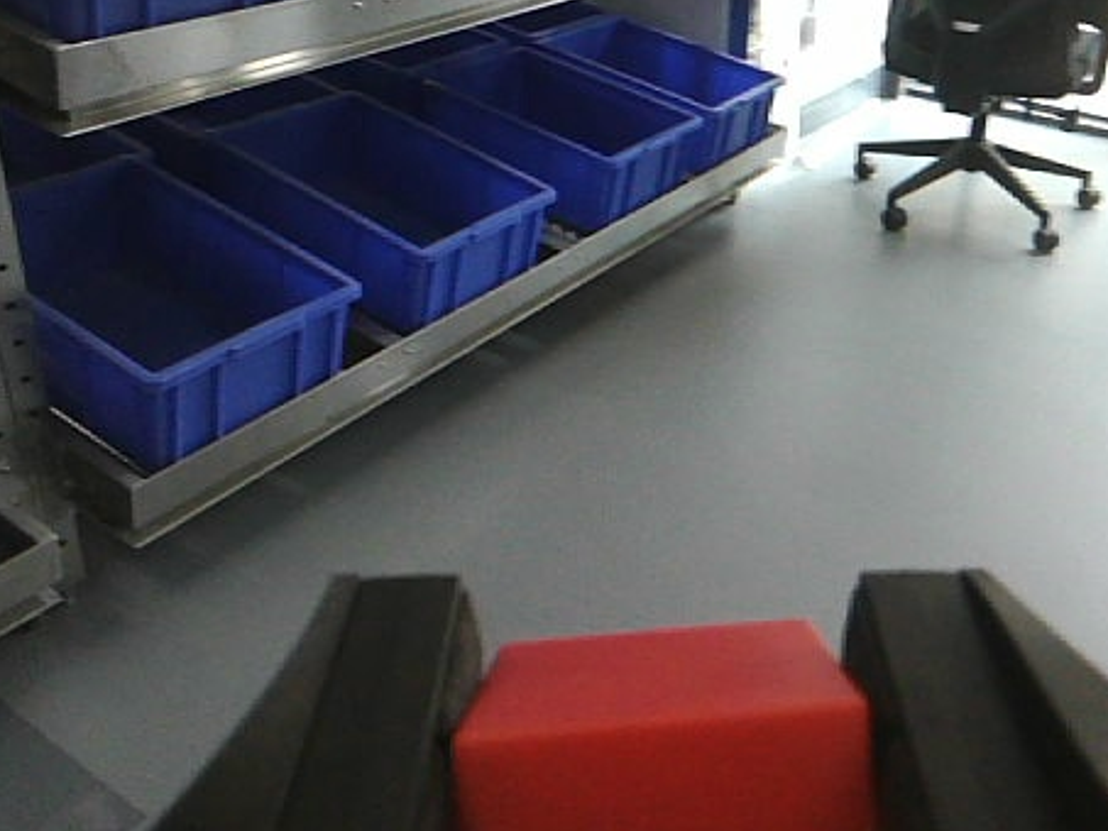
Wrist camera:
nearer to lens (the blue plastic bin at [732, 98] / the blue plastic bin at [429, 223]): blue plastic bin at [429, 223]
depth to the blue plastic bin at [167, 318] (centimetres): 180.2
